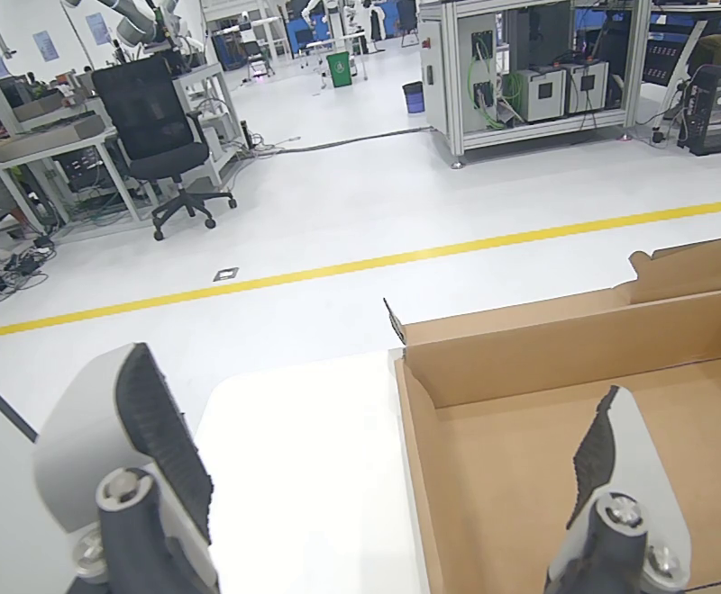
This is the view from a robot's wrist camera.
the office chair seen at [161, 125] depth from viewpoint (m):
3.04
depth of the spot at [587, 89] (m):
3.03
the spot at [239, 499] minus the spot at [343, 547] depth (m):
0.06
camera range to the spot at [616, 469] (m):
0.08
